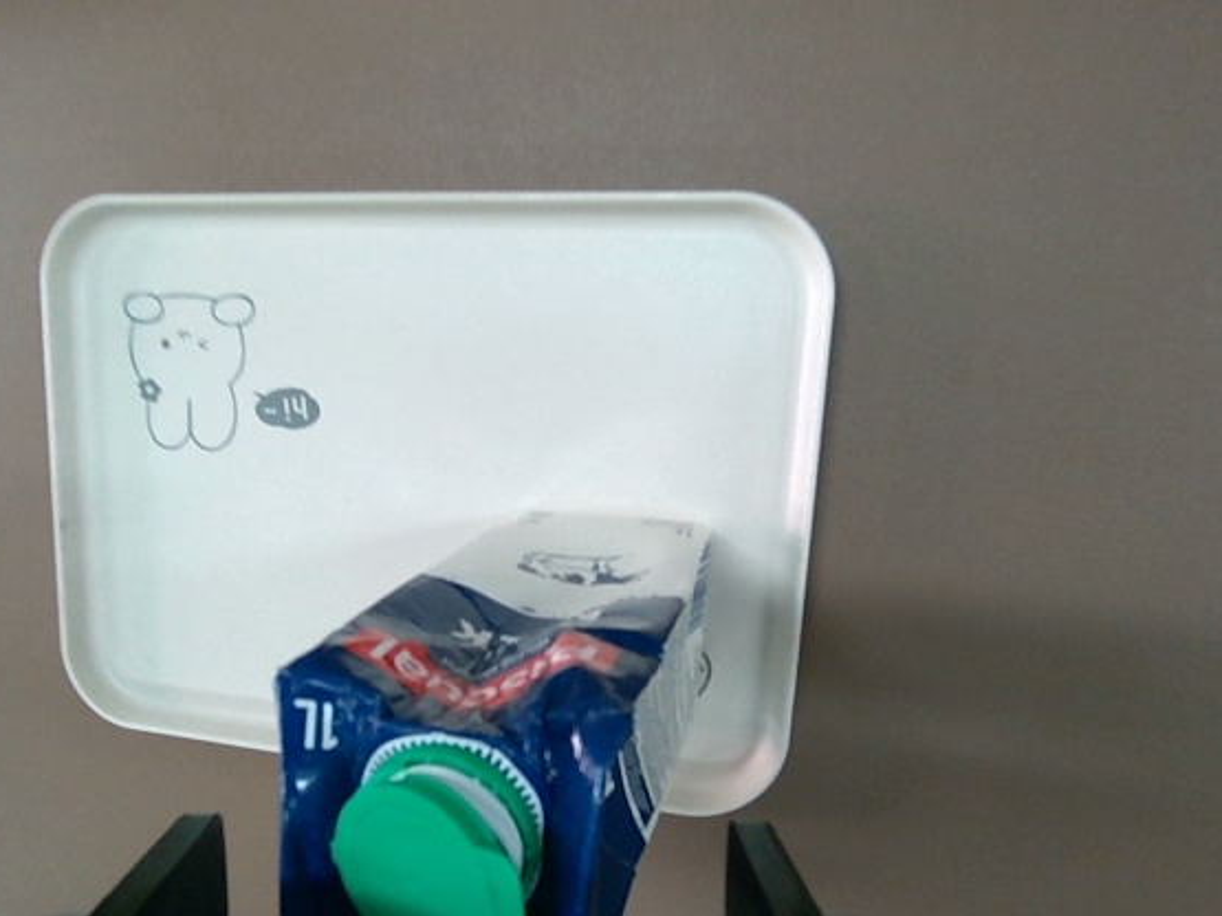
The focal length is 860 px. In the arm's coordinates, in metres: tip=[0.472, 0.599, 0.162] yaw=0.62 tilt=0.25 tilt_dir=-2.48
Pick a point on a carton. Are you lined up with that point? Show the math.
Carton: pixel (489, 771)
Spot straight below the gripper: (484, 842)
Error right in the picture ≈ 0.009 m
Error up in the picture ≈ 0.024 m
Picture right, in the arm's axes = (cos(yaw), sin(yaw)) = (cos(0.62), sin(0.62)) = (0.814, 0.581)
Picture up, in the arm's axes = (-sin(yaw), cos(yaw)) = (-0.581, 0.814)
Move = error right × picture right + error up × picture up = 0.009 × (0.814, 0.581) + 0.024 × (-0.581, 0.814) = (-0.007, 0.025) m
New position = tip + move = (0.472, 0.599) + (-0.007, 0.025) = (0.465, 0.624) m
Distance to move = √((-0.007)² + 0.025²) = 0.026 m
Lined up (within 0.02 m)? 0.026 ≥ 0.02, so no
